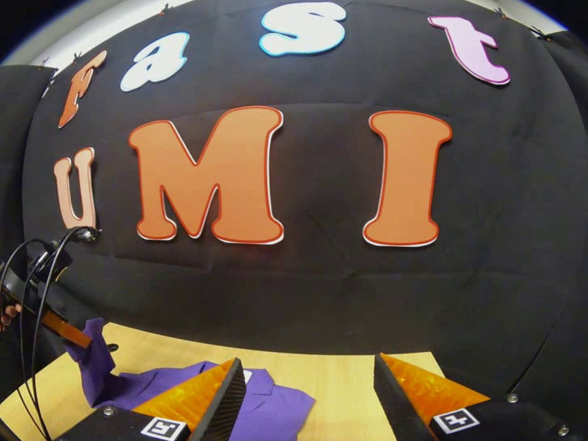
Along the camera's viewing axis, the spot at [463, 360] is 54 cm out.
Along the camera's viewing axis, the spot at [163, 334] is 68 cm out.
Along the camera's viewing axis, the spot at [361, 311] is 56 cm out.
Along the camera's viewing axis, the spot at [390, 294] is 54 cm out.
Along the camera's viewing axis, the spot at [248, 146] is 47 cm out.
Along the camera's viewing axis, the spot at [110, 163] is 52 cm out.
